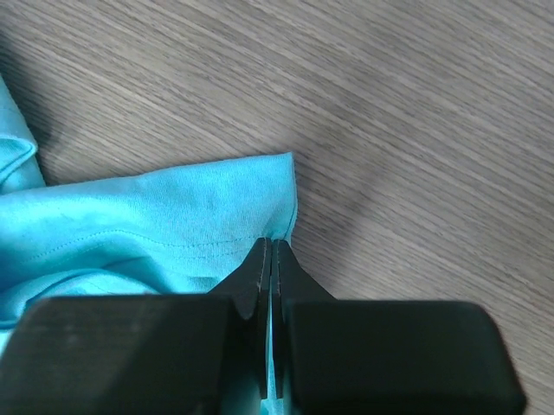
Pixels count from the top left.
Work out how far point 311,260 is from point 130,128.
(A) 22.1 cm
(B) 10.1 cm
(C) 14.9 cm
B
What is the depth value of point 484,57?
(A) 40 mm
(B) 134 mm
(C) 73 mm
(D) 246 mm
B
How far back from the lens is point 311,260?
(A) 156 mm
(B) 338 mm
A
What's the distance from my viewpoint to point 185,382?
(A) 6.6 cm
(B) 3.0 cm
B
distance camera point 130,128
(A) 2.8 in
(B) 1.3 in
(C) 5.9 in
C
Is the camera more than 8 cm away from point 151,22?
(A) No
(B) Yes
B
